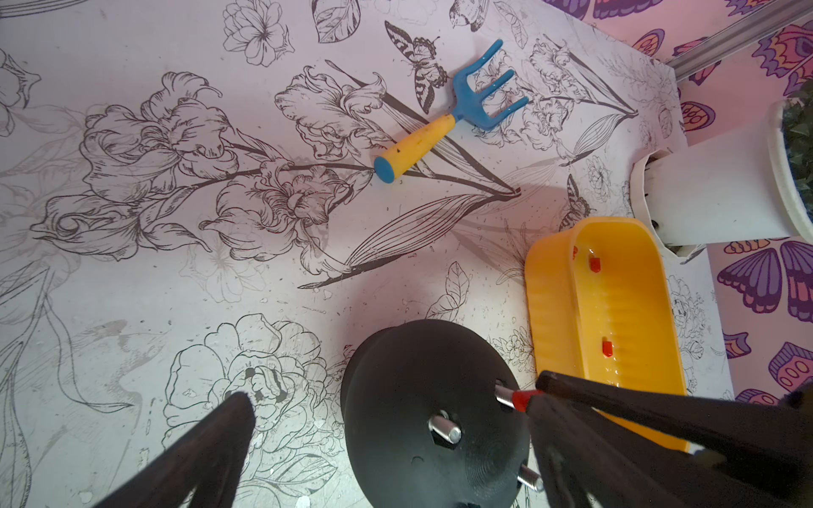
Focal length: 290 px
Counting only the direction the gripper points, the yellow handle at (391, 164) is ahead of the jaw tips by 0.190 metres.
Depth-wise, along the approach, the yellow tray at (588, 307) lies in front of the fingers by 0.231 metres.
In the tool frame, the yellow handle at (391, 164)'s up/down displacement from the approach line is 0.037 metres up.
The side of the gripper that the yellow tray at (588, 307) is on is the right.
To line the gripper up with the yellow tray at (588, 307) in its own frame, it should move 0.252 metres right and 0.139 metres down.
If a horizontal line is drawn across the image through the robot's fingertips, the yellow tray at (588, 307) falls above it.
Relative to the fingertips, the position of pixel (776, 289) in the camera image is higher.
